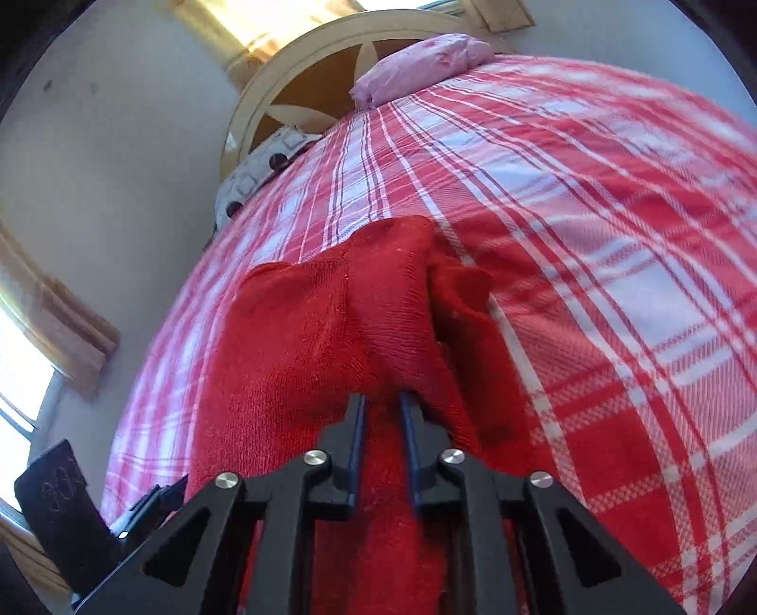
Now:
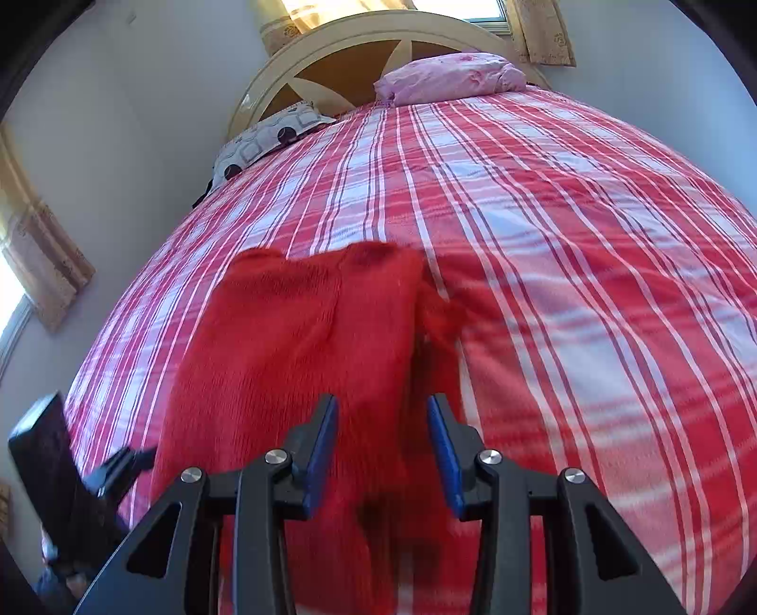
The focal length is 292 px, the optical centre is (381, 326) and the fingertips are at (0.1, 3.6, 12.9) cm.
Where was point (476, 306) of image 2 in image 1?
[506, 264]
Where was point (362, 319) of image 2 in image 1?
[376, 300]
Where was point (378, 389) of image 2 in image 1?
[409, 372]
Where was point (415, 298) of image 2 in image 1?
[426, 265]
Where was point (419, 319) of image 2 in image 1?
[436, 290]
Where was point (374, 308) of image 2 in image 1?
[386, 285]
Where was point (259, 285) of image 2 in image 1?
[270, 296]
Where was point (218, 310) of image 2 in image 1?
[234, 331]
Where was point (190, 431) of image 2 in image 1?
[215, 459]
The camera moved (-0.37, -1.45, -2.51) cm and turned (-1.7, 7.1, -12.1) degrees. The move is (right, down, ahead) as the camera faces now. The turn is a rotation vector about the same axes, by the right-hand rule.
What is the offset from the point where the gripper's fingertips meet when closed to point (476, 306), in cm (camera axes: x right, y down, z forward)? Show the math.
Same point in image 1: (506, 264)
Lens distortion: too large to triangulate
Depth ≈ 19.7 cm
Right of the camera ≈ 6.6 cm
Down from the camera ≈ -1.4 cm
Offset = (right, down, depth) - fingertips = (6.6, -1.4, 19.7) - (0.1, 3.6, 12.9) = (6.5, -5.0, 6.8) cm
Between the fingers? no
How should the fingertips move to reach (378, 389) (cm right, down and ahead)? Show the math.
Same point in image 1: (409, 372)
Lens distortion: small
With the camera's turn undone = (409, 372) rotated by (1.7, -7.1, 12.1) degrees = (364, 364)
Parallax in y = 364 - 389 = -25 px
Pixels from centre = 364 - 326 = 38 px
Depth = (focal length · move down - pixels from centre · move ahead) / parallax = (292 · (-1.45) - 38 · (-2.51)) / (-25) = (-423.4 - (-95.38)) / (-25) = -328.02 / (-25) = 13.1 cm
Right of the camera = (x - centre x) · depth / focal length = (378 - 381) · 13.1 / 292 = -0.1 cm
Down from the camera = (y - centre y) · depth / focal length = (389 - 326) · 13.1 / 292 = 2.8 cm
Offset = (right, down, depth) - fingertips = (-0.1, 2.8, 13.1) - (0.1, 3.6, 12.9) = (-0.2, -0.8, 0.2) cm
Between the fingers? yes
